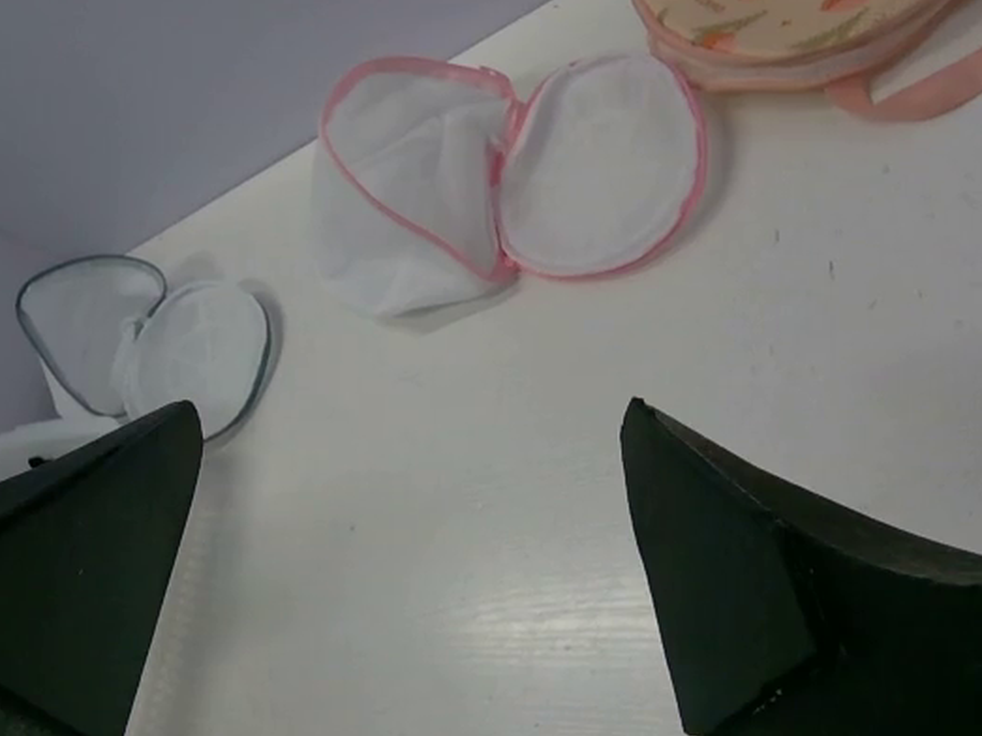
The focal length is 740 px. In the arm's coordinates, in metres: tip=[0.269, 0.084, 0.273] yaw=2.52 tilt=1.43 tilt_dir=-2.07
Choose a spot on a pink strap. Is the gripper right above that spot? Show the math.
Pink strap: pixel (971, 76)
Going straight down, the gripper lands at: (799, 601)
Error right in the picture ≈ 0.138 m
Error up in the picture ≈ 0.239 m
Picture right, in the arm's axes = (cos(yaw), sin(yaw)) = (cos(2.52), sin(2.52)) = (-0.813, 0.582)
Picture up, in the arm's axes = (-sin(yaw), cos(yaw)) = (-0.582, -0.813)
Move = error right × picture right + error up × picture up = 0.138 × (-0.813, 0.582) + 0.239 × (-0.582, -0.813) = (-0.251, -0.114) m
Target = tip + move = (0.269, 0.084) + (-0.251, -0.114) = (0.018, -0.030) m
Distance to move = √((-0.251)² + (-0.114)²) = 0.276 m
Lined up (within 0.02 m)? 0.276 ≥ 0.02, so no
